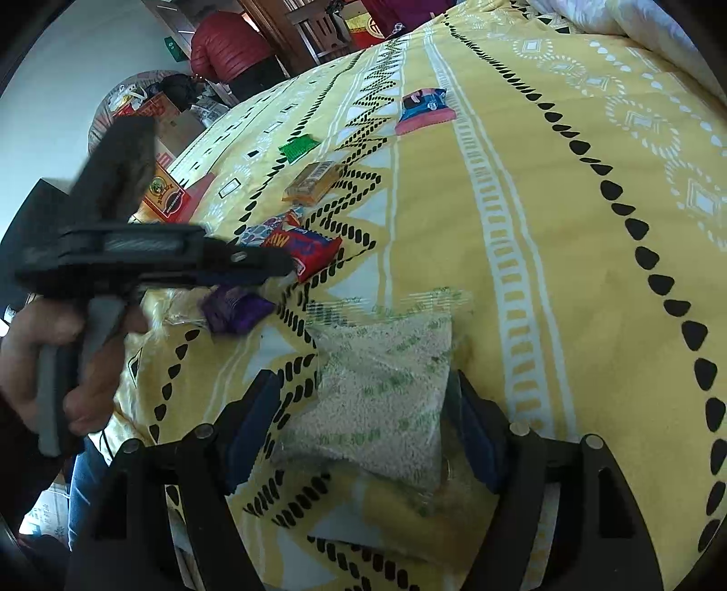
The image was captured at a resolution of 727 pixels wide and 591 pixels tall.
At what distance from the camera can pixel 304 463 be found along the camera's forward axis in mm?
103

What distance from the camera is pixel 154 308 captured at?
27.8 centimetres

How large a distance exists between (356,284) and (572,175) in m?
0.164

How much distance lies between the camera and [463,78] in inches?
10.77

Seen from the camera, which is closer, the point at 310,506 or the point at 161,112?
the point at 310,506

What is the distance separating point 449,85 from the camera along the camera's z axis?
0.277 m

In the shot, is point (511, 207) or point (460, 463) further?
point (511, 207)

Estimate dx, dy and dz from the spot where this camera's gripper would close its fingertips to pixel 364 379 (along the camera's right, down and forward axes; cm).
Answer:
(-0.1, -0.3, -1.3)

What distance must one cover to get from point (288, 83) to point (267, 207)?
3.054 ft

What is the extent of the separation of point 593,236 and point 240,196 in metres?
0.380

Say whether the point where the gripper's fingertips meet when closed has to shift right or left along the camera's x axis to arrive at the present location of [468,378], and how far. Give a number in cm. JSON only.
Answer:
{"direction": "right", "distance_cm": 4.1}

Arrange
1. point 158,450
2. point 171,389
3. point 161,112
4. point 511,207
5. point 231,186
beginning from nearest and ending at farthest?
point 158,450, point 511,207, point 171,389, point 231,186, point 161,112

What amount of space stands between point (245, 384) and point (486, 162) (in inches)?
8.70

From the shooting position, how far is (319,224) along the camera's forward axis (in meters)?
0.212

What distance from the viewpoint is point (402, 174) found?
203 mm

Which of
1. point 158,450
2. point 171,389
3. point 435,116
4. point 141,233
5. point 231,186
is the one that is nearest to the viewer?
point 158,450

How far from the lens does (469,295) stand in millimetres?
125

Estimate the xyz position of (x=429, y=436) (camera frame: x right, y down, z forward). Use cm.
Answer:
(2.4, 5.0, 9.2)

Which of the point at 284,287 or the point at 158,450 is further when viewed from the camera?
the point at 284,287

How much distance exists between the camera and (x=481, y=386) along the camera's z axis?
99 mm

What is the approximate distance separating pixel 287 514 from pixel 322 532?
1.8 cm

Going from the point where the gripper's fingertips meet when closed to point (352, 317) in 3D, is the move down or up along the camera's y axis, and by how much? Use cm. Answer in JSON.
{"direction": "up", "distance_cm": 2.8}

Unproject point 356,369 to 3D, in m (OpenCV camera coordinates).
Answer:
(-0.003, 0.030, 0.122)

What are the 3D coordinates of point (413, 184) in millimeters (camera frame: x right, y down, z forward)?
(37, -86, 191)

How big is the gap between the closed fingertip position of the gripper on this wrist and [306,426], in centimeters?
3.7

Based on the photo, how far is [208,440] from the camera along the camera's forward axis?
65mm

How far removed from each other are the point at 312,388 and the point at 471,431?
0.263 ft
